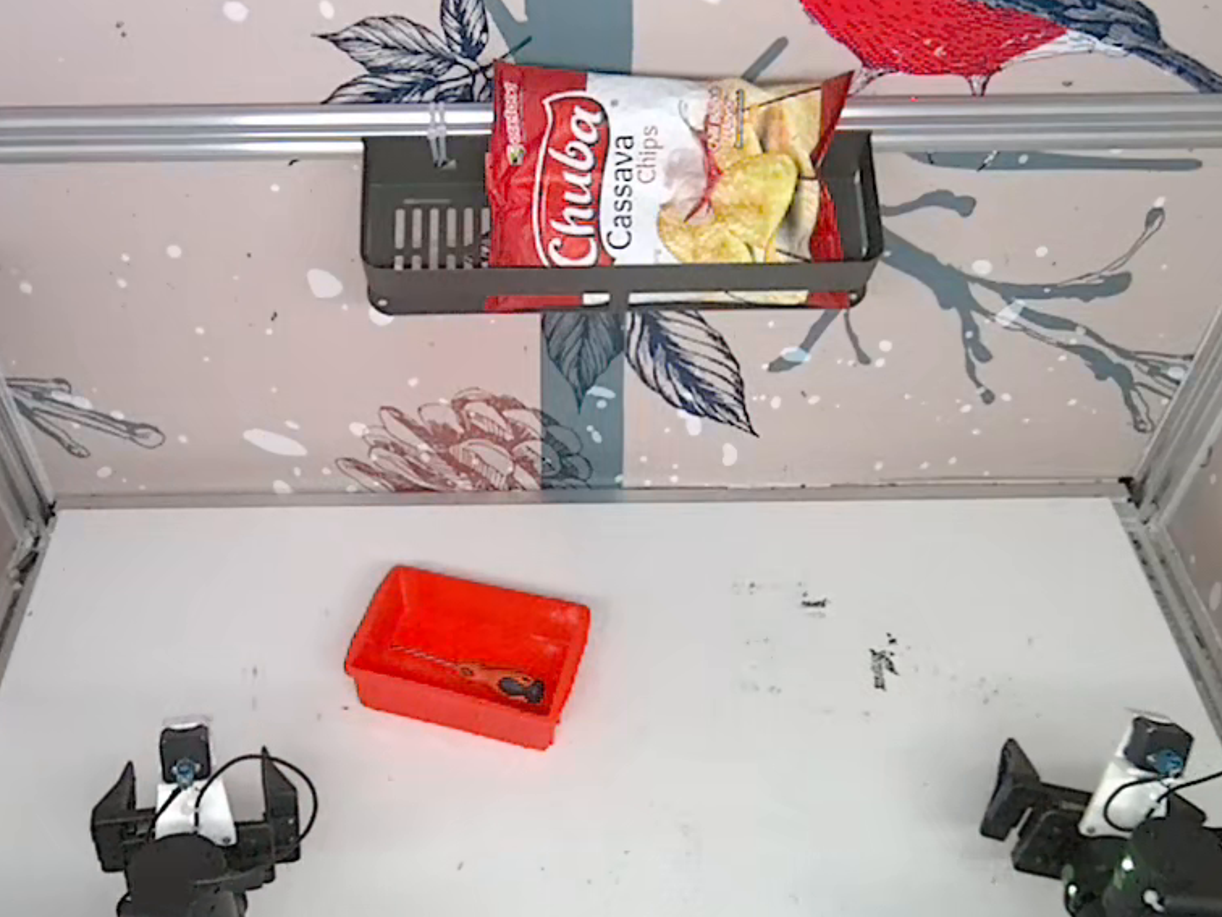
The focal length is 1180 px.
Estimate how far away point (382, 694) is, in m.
1.048
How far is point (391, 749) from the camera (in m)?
1.054
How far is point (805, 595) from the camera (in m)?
1.148
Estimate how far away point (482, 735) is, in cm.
104.3
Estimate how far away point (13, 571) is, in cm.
123.9
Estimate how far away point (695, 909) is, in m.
0.953
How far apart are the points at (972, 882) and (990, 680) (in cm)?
20.9
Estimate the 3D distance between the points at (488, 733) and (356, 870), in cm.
16.6
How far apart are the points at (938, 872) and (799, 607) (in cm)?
28.2
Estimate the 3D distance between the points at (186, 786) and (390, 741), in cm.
31.3
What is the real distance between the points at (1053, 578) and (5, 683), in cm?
101.5
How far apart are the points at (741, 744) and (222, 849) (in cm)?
47.9
